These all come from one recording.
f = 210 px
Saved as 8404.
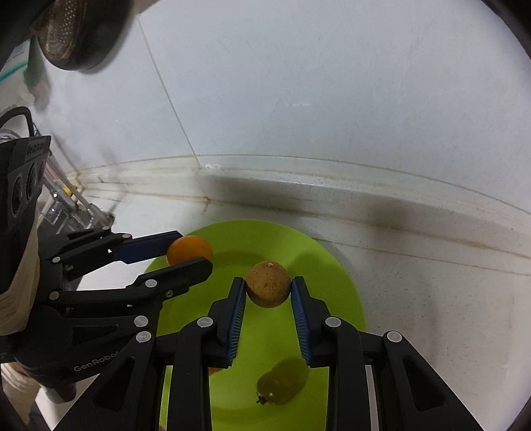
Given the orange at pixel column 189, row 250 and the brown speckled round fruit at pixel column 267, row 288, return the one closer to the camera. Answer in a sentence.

In the comparison between the orange at pixel column 189, row 250 and the brown speckled round fruit at pixel column 267, row 288, the closer to the camera is the brown speckled round fruit.

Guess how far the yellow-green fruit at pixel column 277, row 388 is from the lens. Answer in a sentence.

The scene depth at the yellow-green fruit at pixel column 277, row 388 is 10.0 cm.

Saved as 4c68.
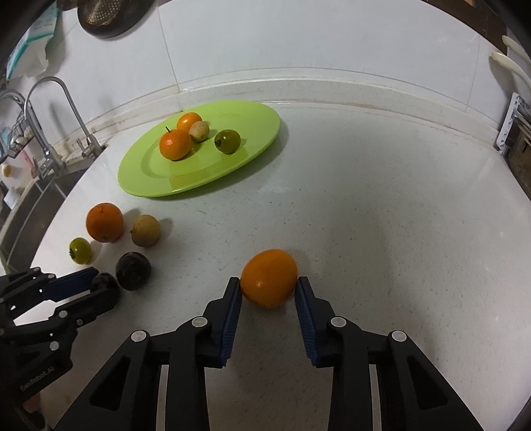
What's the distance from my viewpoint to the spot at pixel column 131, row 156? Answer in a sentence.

In camera coordinates, the spot at pixel column 131, row 156 has a depth of 24.1 cm.

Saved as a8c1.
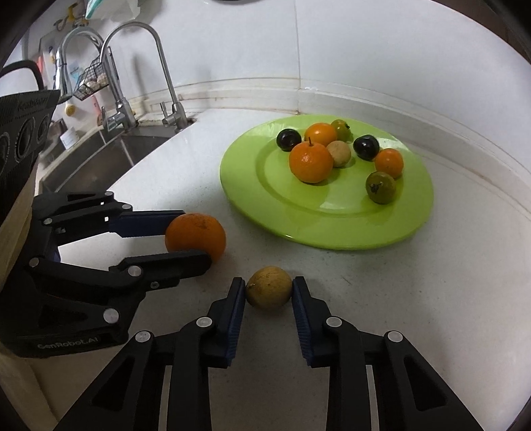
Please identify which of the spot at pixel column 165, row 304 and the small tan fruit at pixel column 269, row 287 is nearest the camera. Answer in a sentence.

From the camera's viewpoint, the closer of the spot at pixel column 165, row 304 and the small tan fruit at pixel column 269, row 287 is the small tan fruit at pixel column 269, row 287.

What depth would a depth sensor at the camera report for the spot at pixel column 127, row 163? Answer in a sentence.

The camera sees the spot at pixel column 127, row 163 at a depth of 30.7 cm.

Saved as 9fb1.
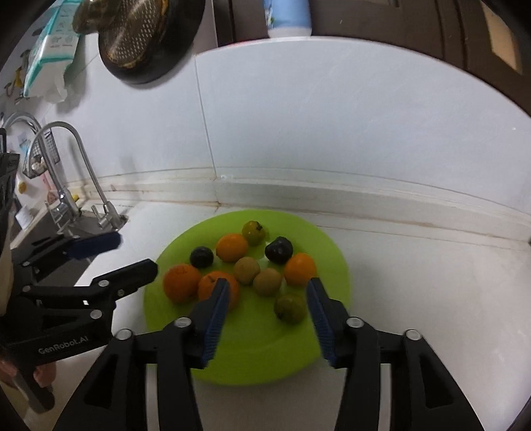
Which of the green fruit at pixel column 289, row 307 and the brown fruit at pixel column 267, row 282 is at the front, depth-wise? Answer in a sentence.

From the camera's viewpoint, the closer of the green fruit at pixel column 289, row 307 and the brown fruit at pixel column 267, row 282 is the green fruit.

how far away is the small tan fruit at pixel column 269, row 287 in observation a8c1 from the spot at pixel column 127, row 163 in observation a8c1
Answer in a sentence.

distance from the spot at pixel column 127, row 163 in observation a8c1 to the small tan fruit at pixel column 269, row 287 in observation a8c1 is roughly 35.0 cm

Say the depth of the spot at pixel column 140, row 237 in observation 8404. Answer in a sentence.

The spot at pixel column 140, row 237 in observation 8404 appears at a camera distance of 13.6 cm.

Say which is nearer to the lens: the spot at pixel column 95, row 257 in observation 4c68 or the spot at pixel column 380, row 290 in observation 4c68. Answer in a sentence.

Out of the spot at pixel column 95, row 257 in observation 4c68 and the spot at pixel column 380, row 290 in observation 4c68, closest to the camera is the spot at pixel column 380, row 290 in observation 4c68.

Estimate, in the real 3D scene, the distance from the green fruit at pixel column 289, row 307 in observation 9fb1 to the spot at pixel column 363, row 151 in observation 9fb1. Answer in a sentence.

The segment joining the green fruit at pixel column 289, row 307 in observation 9fb1 and the spot at pixel column 363, row 151 in observation 9fb1 has a length of 21.2 cm.

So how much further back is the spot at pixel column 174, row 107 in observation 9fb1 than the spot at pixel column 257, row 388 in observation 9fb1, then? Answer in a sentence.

Along the optical axis, the spot at pixel column 174, row 107 in observation 9fb1 lies beyond the spot at pixel column 257, row 388 in observation 9fb1 by 14.6 cm.

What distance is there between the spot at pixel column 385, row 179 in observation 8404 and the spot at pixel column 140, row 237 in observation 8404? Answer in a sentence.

The 3D distance between the spot at pixel column 385, row 179 in observation 8404 and the spot at pixel column 140, row 237 in observation 8404 comes to 21.0 cm.

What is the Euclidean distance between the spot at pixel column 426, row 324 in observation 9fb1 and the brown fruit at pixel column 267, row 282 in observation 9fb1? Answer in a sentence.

From the spot at pixel column 426, row 324 in observation 9fb1 to the brown fruit at pixel column 267, row 282 in observation 9fb1 it is 17.5 cm.

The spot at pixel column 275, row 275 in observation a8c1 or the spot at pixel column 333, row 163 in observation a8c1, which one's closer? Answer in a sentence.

From the camera's viewpoint, the closer of the spot at pixel column 333, row 163 in observation a8c1 and the spot at pixel column 275, row 275 in observation a8c1 is the spot at pixel column 275, row 275 in observation a8c1.

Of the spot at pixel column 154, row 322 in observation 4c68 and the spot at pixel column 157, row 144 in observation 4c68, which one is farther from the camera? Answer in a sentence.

Looking at the spot at pixel column 157, row 144 in observation 4c68 and the spot at pixel column 154, row 322 in observation 4c68, the one further back is the spot at pixel column 157, row 144 in observation 4c68.

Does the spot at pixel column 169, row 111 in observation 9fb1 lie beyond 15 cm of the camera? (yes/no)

yes

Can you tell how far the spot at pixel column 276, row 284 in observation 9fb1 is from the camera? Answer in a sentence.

Relative to the camera, the spot at pixel column 276, row 284 in observation 9fb1 sits at a depth of 18.8 cm.

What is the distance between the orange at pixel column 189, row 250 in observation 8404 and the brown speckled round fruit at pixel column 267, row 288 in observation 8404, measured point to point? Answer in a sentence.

From the orange at pixel column 189, row 250 in observation 8404 to the brown speckled round fruit at pixel column 267, row 288 in observation 8404 it is 7.0 cm.

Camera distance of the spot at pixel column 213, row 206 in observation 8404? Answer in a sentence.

From where the picture was taken, the spot at pixel column 213, row 206 in observation 8404 is about 25.9 cm away.

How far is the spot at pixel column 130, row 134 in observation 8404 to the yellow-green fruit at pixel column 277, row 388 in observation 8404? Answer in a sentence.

The Euclidean distance from the spot at pixel column 130, row 134 in observation 8404 to the yellow-green fruit at pixel column 277, row 388 in observation 8404 measures 32.7 cm.

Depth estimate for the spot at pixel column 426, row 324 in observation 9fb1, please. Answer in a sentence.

Seen from the camera, the spot at pixel column 426, row 324 in observation 9fb1 lies at a depth of 14.1 cm.

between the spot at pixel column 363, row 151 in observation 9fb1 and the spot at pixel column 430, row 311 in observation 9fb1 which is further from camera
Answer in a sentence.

Depth comparison of the spot at pixel column 363, row 151 in observation 9fb1 and the spot at pixel column 430, row 311 in observation 9fb1: the farther is the spot at pixel column 363, row 151 in observation 9fb1.

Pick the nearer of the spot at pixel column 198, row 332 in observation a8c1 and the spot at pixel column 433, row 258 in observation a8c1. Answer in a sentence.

Weighing the spot at pixel column 198, row 332 in observation a8c1 against the spot at pixel column 433, row 258 in observation a8c1 for camera distance, the nearer is the spot at pixel column 198, row 332 in observation a8c1.

